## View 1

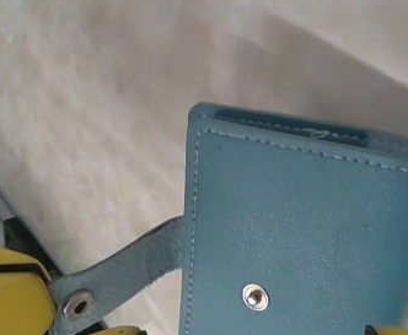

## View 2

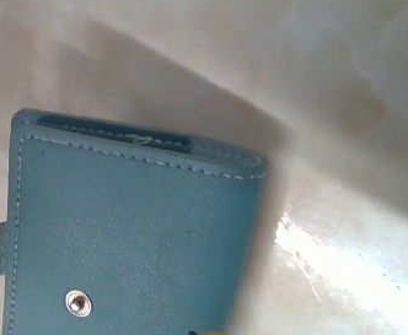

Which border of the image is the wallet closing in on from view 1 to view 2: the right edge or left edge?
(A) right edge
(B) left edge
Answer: B
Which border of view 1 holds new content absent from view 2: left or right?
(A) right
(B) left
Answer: B
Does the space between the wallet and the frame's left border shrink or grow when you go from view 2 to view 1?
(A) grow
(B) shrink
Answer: A
